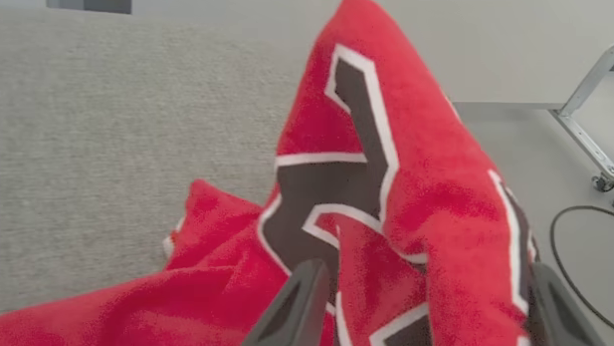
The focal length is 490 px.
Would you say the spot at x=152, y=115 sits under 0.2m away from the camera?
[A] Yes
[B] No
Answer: [B]
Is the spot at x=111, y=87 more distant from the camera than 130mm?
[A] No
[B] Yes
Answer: [B]
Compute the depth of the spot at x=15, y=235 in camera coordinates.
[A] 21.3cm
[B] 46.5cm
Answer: [A]
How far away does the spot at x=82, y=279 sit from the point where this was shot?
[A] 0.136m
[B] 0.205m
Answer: [B]
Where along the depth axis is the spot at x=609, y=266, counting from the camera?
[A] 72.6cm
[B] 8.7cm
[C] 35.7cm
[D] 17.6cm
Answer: [A]
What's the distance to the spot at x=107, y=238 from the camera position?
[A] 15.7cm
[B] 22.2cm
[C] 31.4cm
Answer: [B]
